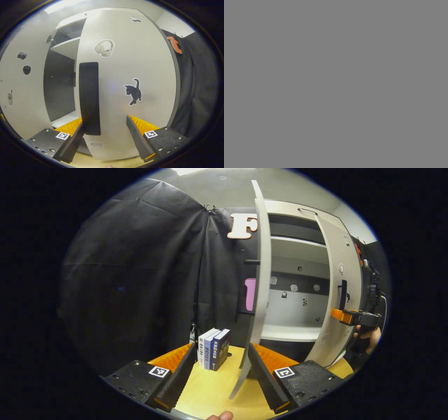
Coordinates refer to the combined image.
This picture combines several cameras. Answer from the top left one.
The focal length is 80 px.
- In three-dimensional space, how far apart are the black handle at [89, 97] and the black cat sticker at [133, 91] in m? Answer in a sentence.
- From the black handle at [89, 97] to the black cat sticker at [133, 91] it is 0.085 m.
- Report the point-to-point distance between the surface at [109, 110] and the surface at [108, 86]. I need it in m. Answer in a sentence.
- The surface at [109, 110] and the surface at [108, 86] sit about 0.055 m from each other.
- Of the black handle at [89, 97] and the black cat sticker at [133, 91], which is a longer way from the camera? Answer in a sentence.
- Comparing the black handle at [89, 97] with the black cat sticker at [133, 91], the object at greater depth is the black cat sticker.
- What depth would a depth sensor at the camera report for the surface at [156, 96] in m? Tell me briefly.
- The depth of the surface at [156, 96] is 0.140 m.
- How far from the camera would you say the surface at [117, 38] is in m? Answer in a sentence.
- The camera sees the surface at [117, 38] at a depth of 0.145 m.
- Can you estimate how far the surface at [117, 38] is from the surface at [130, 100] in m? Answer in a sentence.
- The actual distance between the surface at [130, 100] and the surface at [117, 38] is close to 0.163 m.
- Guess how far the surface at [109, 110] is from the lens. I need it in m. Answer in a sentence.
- Looking through the camera, the surface at [109, 110] is about 0.140 m away.
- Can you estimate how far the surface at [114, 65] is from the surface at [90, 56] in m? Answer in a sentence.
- The distance of the surface at [90, 56] from the surface at [114, 65] is about 0.055 m.
